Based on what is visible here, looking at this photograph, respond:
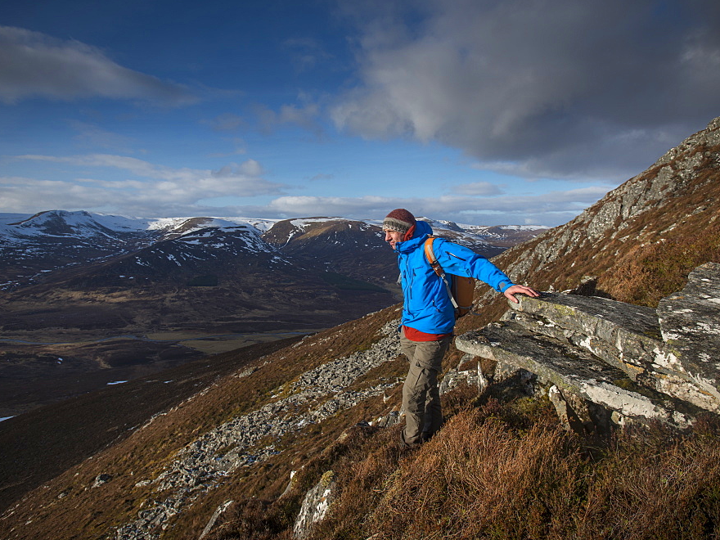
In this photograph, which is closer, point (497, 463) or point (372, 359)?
point (497, 463)

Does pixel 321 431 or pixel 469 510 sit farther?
pixel 321 431

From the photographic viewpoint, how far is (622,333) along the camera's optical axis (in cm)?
648

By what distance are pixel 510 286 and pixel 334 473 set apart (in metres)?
5.20

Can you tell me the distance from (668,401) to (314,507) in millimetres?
6357

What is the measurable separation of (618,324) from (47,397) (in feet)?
361

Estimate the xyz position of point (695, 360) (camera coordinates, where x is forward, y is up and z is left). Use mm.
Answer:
(5473, -1421, -5227)

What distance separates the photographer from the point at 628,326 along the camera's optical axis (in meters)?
6.63

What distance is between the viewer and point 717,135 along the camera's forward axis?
3667 centimetres

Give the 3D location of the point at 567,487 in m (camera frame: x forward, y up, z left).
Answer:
(4.15, -2.63, -2.49)

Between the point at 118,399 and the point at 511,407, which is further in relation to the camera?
the point at 118,399

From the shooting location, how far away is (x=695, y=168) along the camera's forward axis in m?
34.9

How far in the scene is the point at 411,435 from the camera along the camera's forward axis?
646cm

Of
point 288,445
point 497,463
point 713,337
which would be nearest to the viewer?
point 497,463

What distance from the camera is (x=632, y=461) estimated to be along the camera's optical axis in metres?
4.34

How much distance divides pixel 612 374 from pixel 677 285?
566 centimetres

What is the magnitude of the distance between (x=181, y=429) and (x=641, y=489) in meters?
32.2

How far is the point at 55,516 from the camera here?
20575mm

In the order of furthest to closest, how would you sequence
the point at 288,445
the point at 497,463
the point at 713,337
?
the point at 288,445 → the point at 713,337 → the point at 497,463

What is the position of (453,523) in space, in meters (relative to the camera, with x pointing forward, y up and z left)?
(4.25, -3.20, -1.17)

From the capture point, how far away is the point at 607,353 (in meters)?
6.69

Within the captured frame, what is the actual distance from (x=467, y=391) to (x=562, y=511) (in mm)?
4908

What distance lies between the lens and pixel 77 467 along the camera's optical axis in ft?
98.2
